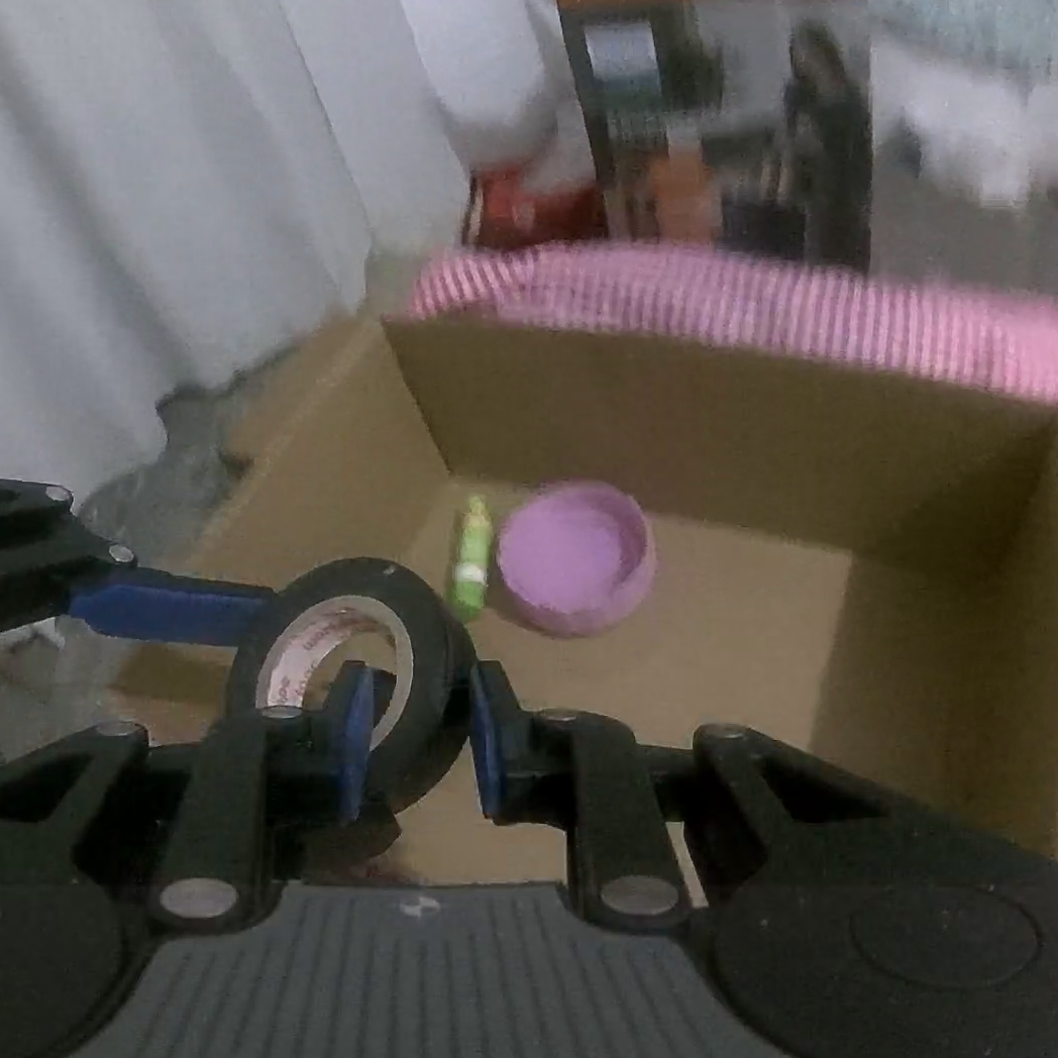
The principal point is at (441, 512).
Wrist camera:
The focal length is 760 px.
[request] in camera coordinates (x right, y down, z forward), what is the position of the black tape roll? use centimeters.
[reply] (-1.7, 2.0, 16.0)
